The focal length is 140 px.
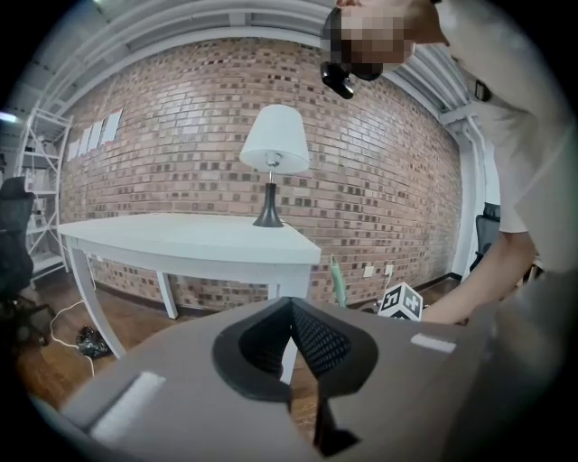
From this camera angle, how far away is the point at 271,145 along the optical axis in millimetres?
291

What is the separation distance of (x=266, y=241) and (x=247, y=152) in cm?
25.9

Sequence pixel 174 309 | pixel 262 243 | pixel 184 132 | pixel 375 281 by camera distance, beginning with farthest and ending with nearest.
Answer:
pixel 375 281, pixel 174 309, pixel 184 132, pixel 262 243

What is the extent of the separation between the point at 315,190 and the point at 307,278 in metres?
0.689

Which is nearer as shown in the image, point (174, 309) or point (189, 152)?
point (189, 152)

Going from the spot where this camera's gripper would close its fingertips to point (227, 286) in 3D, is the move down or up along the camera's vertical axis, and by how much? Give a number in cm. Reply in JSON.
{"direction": "down", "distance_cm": 31.1}

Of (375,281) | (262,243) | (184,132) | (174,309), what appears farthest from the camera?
(375,281)

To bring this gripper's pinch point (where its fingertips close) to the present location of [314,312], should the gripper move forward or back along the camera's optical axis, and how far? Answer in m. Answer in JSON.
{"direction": "back", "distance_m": 0.031}

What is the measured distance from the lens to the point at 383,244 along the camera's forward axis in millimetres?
979

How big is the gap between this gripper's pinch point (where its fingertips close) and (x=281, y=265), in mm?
108

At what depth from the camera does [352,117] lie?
77.7 centimetres

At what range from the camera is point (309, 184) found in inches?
31.60

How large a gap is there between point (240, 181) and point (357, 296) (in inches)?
48.27

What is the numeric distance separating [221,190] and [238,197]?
0.108 m

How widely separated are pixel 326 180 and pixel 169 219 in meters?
0.843

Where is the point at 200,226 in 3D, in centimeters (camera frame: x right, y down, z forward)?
(-23.0, -1.3, 32.6)

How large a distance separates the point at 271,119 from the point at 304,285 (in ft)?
1.357

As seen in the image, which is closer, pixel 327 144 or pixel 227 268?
pixel 227 268

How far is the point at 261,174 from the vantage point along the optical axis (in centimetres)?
74.6

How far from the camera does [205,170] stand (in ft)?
2.247

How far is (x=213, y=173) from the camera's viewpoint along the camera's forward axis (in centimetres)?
69.7

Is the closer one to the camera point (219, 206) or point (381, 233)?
point (219, 206)

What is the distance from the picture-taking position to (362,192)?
0.876 metres

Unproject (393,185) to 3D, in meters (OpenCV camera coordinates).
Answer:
(0.862, -0.373, 0.919)

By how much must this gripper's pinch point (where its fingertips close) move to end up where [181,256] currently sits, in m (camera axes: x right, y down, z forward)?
(-0.160, -0.016, 0.056)

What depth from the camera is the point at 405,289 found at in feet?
0.647

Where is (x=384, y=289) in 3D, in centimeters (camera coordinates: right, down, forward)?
(90.7, 55.0, 106.6)
